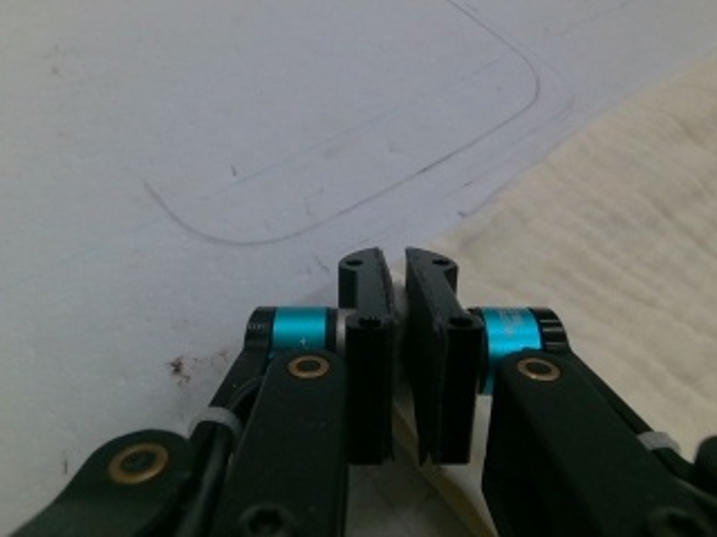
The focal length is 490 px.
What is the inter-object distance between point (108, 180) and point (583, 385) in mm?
126

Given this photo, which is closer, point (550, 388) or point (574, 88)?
point (550, 388)

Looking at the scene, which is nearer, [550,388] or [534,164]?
[550,388]

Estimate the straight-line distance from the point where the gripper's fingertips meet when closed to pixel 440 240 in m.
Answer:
0.031

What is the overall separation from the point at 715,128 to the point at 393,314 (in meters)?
0.169

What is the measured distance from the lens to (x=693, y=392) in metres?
0.120

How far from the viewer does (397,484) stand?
0.092 metres

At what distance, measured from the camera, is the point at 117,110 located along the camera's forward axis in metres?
0.146

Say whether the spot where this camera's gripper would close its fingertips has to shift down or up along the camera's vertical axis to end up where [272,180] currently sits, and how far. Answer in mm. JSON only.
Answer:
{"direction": "up", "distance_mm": 33}

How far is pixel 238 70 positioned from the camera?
0.536 feet

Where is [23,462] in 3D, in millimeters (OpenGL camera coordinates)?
(-65, -38, -92)

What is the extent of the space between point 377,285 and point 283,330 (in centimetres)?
1.9

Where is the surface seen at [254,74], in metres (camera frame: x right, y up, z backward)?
(-0.035, 0.066, -0.163)

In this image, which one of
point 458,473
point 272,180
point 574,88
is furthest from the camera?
point 574,88

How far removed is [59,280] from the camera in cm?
11.4

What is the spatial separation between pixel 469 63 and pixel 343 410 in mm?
158

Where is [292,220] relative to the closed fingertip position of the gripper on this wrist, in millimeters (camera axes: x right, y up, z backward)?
(-25, 21, -19)

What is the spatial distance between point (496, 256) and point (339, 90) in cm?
7.8

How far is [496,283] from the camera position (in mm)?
123

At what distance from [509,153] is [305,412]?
0.124m

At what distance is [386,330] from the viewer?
0.077 metres

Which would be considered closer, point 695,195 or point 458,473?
point 458,473

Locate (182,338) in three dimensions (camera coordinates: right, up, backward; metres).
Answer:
(-0.040, -0.016, -0.110)

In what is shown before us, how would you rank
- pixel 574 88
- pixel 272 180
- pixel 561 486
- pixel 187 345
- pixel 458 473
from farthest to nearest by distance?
pixel 574 88
pixel 272 180
pixel 187 345
pixel 458 473
pixel 561 486

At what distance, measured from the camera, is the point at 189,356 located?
4.26 inches

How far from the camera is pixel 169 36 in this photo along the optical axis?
0.169 metres

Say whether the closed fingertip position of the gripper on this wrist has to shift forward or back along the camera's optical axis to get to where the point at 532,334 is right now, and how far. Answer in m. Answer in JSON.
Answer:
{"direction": "back", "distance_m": 0.033}
